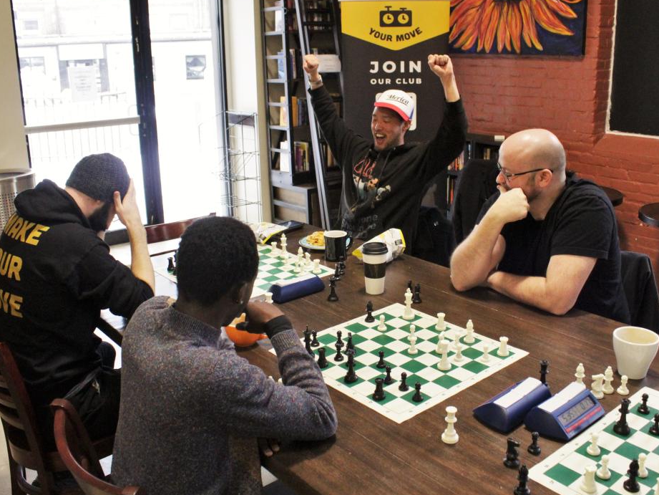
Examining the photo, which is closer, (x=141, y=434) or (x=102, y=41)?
(x=141, y=434)

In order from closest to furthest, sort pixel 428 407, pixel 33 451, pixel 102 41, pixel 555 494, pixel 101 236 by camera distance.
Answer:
pixel 555 494 → pixel 428 407 → pixel 33 451 → pixel 101 236 → pixel 102 41

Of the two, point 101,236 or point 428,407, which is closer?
point 428,407

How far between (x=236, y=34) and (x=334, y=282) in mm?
4027

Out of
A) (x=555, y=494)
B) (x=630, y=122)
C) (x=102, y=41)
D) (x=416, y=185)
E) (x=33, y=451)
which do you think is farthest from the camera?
(x=102, y=41)

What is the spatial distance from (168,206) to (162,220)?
0.73 ft

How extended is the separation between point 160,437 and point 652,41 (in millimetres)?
4198

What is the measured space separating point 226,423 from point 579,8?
415 centimetres

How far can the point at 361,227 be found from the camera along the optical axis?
11.4ft

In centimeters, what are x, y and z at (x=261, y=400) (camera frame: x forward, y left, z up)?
(142, 14, -31)

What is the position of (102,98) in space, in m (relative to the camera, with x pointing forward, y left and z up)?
(5.78, 1.89, 1.24)

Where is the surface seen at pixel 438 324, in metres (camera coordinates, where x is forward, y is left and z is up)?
(2.14, -0.34, -0.24)

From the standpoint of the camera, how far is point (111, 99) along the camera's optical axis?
5822mm

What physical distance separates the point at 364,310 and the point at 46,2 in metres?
4.32

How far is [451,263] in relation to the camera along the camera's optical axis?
8.13ft

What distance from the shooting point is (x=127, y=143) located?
5.97 metres

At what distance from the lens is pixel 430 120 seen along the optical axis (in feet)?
15.7

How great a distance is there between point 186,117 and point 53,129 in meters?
1.24

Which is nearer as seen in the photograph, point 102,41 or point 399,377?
point 399,377

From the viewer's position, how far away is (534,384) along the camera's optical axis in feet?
5.61

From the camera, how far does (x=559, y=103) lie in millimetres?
4880

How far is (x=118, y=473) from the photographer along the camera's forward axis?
4.98 ft

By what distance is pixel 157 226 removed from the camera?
321 centimetres
